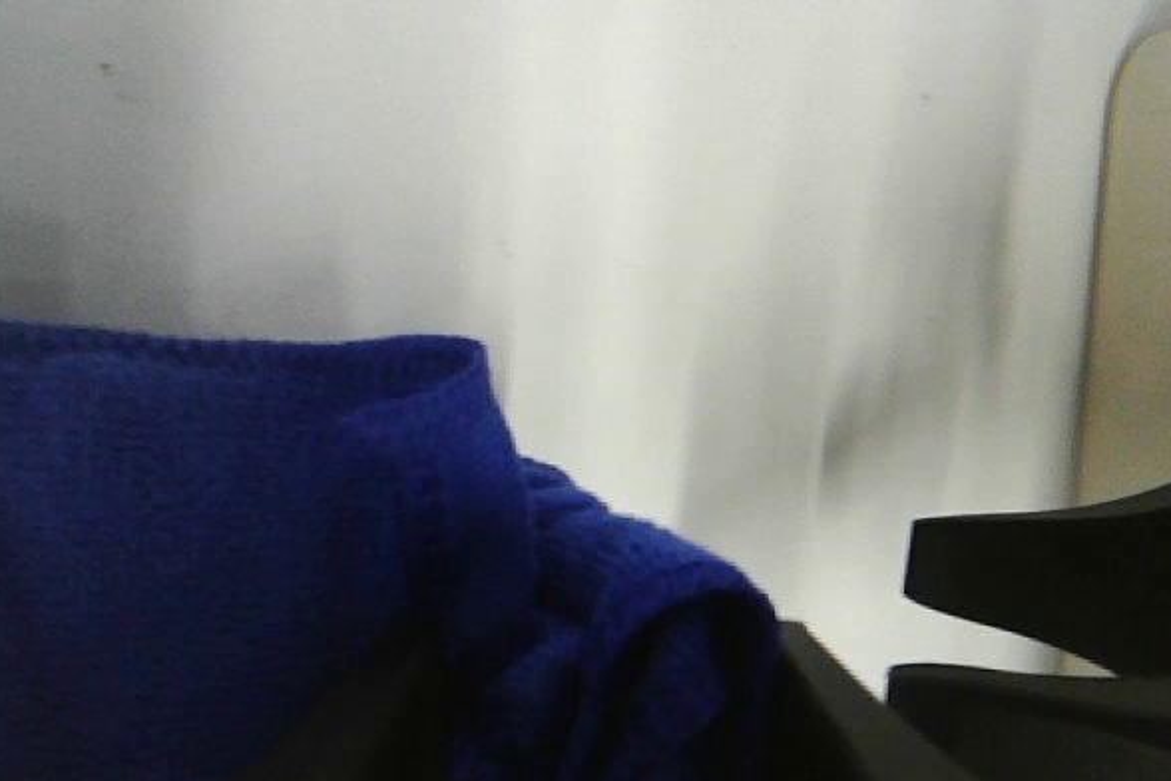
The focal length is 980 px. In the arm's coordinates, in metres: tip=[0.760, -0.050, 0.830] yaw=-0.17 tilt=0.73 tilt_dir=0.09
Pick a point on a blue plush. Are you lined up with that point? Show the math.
Blue plush: pixel (202, 600)
Spot straight below the gripper: (593, 693)
Error right in the picture ≈ -0.036 m
Error up in the picture ≈ 0.012 m
Picture right, in the arm's axes = (cos(yaw), sin(yaw)) = (cos(-0.17), sin(-0.17)) = (0.986, -0.169)
Picture up, in the arm's axes = (-sin(yaw), cos(yaw)) = (0.169, 0.986)
Move = error right × picture right + error up × picture up = -0.036 × (0.986, -0.169) + 0.012 × (0.169, 0.986) = (-0.033, 0.018) m
Target = tip + move = (0.760, -0.050) + (-0.033, 0.018) = (0.727, -0.032) m
Distance to move = √((-0.033)² + 0.018²) = 0.038 m
Lined up (within 0.02 m)? 0.038 ≥ 0.02, so no
